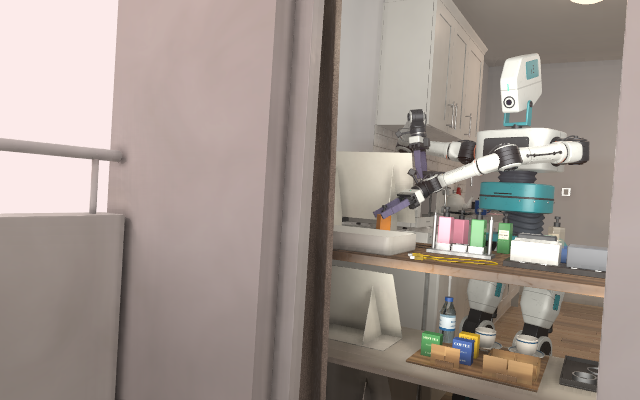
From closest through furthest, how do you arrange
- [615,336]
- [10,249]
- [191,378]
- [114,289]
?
[615,336], [10,249], [191,378], [114,289]

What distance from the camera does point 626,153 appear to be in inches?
40.39

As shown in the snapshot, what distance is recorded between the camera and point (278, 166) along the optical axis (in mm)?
1394

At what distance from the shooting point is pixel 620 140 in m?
1.03

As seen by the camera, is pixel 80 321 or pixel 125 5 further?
pixel 125 5

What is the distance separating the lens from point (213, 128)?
1.43 m

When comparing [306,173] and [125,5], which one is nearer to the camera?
[306,173]

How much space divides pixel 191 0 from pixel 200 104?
1.005ft

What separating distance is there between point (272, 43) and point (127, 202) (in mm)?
685

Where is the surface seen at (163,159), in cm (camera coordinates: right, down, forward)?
(-46.7, -12.1, 152.3)

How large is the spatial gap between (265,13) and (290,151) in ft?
1.21

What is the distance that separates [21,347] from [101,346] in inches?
9.90

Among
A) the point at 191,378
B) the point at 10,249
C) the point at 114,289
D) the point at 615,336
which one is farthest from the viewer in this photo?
the point at 114,289

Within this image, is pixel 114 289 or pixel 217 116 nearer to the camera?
pixel 217 116

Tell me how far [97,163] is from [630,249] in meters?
1.40

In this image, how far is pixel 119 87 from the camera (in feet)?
5.31

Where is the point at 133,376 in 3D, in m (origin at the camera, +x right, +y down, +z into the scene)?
(-0.575, 0.544, 1.576)

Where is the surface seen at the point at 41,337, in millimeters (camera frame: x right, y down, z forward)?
(-747, 369, 1371)

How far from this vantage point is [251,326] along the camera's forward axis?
136.0cm

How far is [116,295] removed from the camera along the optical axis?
1.58 meters

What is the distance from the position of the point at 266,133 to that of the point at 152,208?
0.46m

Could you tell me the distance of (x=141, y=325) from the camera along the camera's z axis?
156.1 cm

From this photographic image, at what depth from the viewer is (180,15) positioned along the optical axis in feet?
4.91
